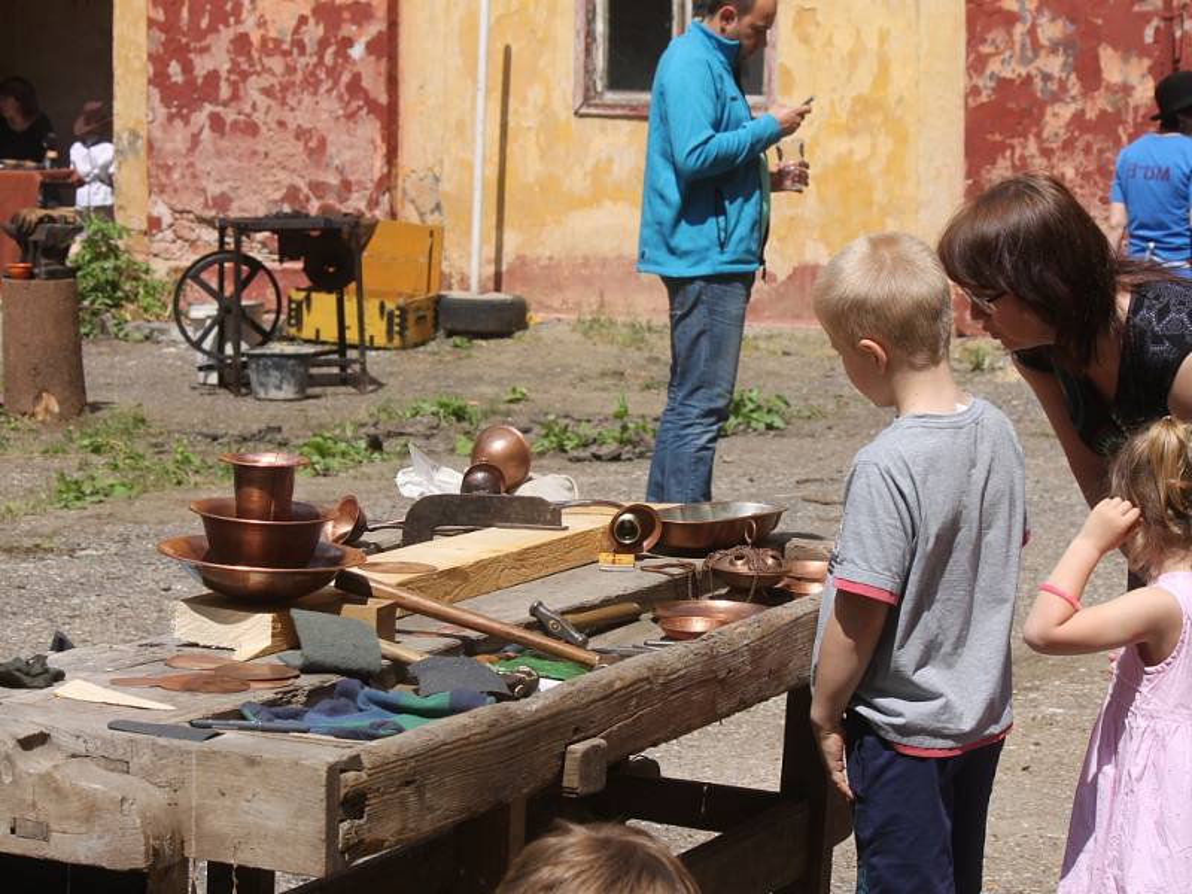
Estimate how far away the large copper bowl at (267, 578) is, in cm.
519.3
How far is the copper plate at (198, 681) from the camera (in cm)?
474.5
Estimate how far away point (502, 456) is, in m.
7.74
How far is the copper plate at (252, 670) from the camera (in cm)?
487.6
